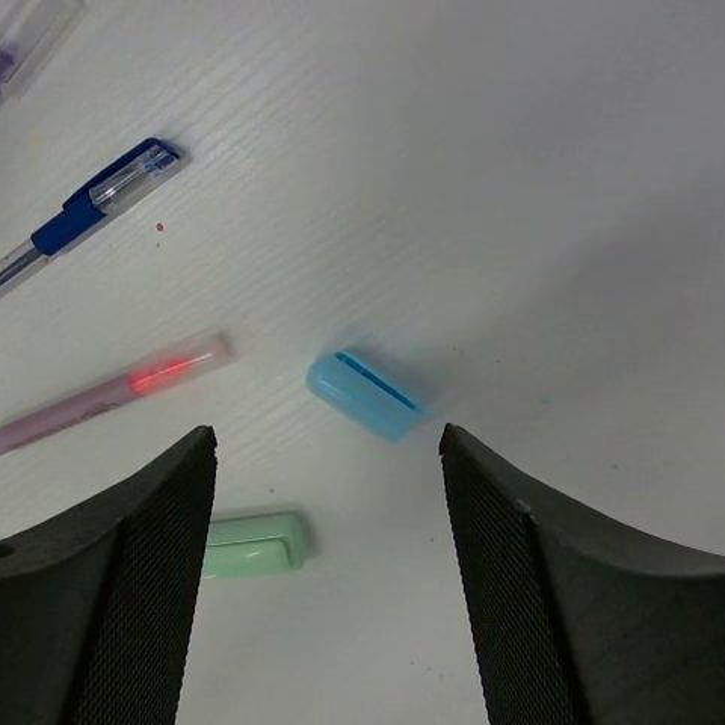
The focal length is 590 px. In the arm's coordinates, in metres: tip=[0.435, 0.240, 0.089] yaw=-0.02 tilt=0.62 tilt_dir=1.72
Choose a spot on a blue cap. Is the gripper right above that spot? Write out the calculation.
Blue cap: at (345, 381)
Where the gripper would land: (351, 371)
Gap right in the image ≈ -0.002 m
Gap up in the image ≈ -0.004 m
Image right, in the arm's axes = (cos(yaw), sin(yaw)) = (cos(-0.02), sin(-0.02)) = (1.000, -0.020)
Image up, in the arm's axes = (-sin(yaw), cos(yaw)) = (0.020, 1.000)
Move = gap right × image right + gap up × image up = -0.002 × (1.000, -0.020) + (-0.004) × (0.020, 1.000) = (-0.002, -0.004) m
Goal = tip + move = (0.435, 0.240) + (-0.002, -0.004) = (0.433, 0.236) m
Length of the move = √((-0.002)² + (-0.004)²) = 0.004 m
Lined up (within 0.02 m)? 0.004 < 0.02, so yes
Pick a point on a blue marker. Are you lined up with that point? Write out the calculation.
Blue marker: at (130, 180)
Where the gripper would land: (351, 371)
Gap right in the image ≈ -0.079 m
Gap up in the image ≈ 0.068 m
Image right, in the arm's axes = (cos(yaw), sin(yaw)) = (cos(-0.02), sin(-0.02)) = (1.000, -0.020)
Image up, in the arm's axes = (-sin(yaw), cos(yaw)) = (0.020, 1.000)
Move = gap right × image right + gap up × image up = -0.079 × (1.000, -0.020) + 0.068 × (0.020, 1.000) = (-0.078, 0.070) m
Goal = tip + move = (0.435, 0.240) + (-0.078, 0.070) = (0.357, 0.310) m
Length of the move = √((-0.078)² + 0.070²) = 0.105 m
Lined up (within 0.02 m)? 0.105 ≥ 0.02, so no
